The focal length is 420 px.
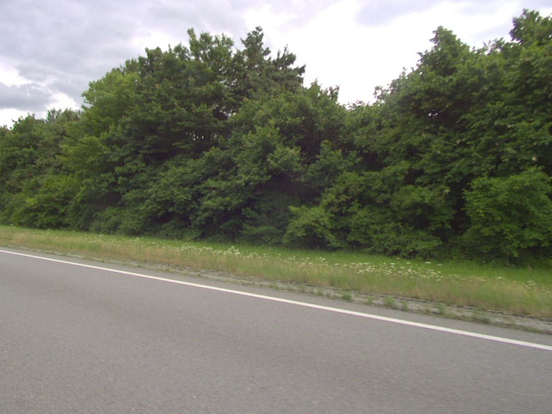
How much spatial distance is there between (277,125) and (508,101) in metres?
8.44

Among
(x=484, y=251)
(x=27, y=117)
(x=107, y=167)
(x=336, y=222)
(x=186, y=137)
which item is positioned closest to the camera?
(x=484, y=251)

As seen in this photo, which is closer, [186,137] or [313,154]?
[313,154]

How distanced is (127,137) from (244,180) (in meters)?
11.8

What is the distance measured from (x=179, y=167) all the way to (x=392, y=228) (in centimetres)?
1324

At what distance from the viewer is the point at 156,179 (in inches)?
968

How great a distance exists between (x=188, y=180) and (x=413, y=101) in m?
11.4

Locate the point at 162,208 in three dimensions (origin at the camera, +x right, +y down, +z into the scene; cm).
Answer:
(-623, 7, 2248)

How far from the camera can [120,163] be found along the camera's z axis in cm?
2728

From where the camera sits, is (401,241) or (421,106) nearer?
(401,241)

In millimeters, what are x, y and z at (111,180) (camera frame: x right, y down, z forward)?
(-10612, -1642, 25976)

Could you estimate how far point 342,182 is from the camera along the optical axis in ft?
63.7

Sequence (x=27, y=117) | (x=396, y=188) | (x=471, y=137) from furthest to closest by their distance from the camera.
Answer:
(x=27, y=117) → (x=396, y=188) → (x=471, y=137)

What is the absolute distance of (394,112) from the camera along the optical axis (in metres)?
18.4

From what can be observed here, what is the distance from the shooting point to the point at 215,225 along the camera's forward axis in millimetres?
21239

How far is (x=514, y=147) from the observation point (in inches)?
506

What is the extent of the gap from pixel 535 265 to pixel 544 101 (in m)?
4.61

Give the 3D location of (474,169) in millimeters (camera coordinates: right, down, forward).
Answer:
(6155, -1165, 13969)

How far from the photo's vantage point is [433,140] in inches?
594

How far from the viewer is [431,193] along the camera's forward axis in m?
14.1

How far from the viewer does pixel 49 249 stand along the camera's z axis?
13385mm

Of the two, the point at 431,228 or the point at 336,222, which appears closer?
the point at 431,228

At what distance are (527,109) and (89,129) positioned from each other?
27339 millimetres
